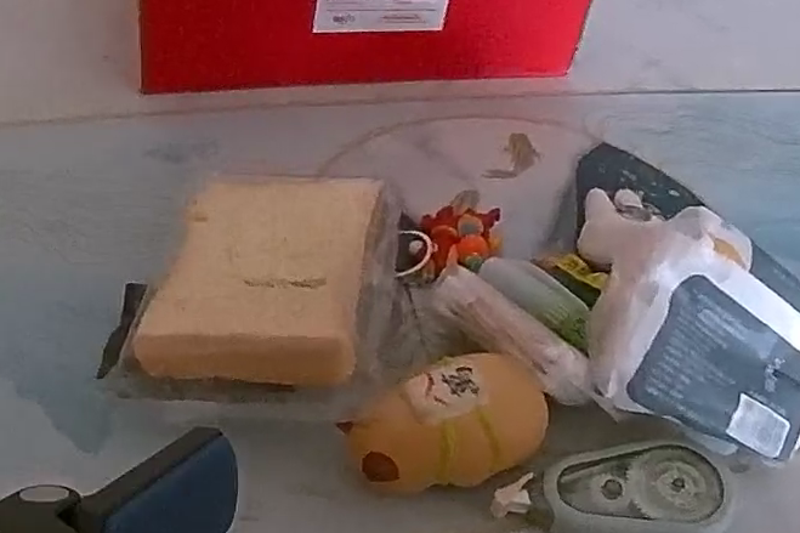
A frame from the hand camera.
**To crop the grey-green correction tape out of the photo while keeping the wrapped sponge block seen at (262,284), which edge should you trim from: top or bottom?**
bottom

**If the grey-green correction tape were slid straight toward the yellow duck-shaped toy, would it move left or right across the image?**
left

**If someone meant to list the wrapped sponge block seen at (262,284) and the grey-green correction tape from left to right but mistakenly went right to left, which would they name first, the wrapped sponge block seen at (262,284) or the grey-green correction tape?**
the grey-green correction tape

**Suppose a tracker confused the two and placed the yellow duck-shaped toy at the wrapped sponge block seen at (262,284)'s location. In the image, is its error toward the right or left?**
left

